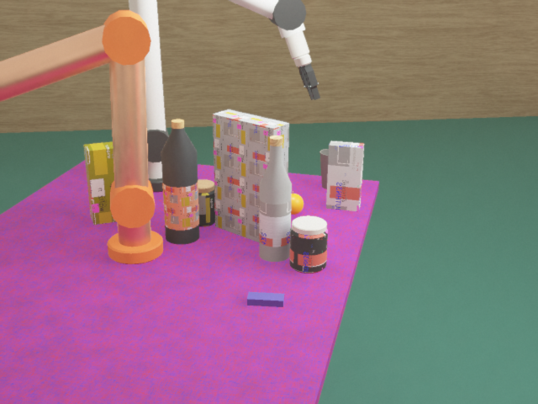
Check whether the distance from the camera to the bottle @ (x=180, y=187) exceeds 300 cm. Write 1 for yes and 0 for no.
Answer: 0
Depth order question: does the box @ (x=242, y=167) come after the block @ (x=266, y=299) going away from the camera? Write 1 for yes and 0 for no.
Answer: 1
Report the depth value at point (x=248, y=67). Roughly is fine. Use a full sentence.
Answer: The camera depth at point (x=248, y=67) is 521 cm.
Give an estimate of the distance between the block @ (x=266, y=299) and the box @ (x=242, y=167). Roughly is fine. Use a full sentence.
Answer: Between the block @ (x=266, y=299) and the box @ (x=242, y=167), the distance is 39 cm.
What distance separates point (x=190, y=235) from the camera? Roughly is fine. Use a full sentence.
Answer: Point (x=190, y=235) sits 174 cm from the camera.
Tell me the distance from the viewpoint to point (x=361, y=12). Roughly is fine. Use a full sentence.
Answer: Relative to the camera, point (x=361, y=12) sits at a depth of 518 cm.
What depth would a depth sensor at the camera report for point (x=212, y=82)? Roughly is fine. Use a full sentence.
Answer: From the lens, point (x=212, y=82) is about 521 cm away.
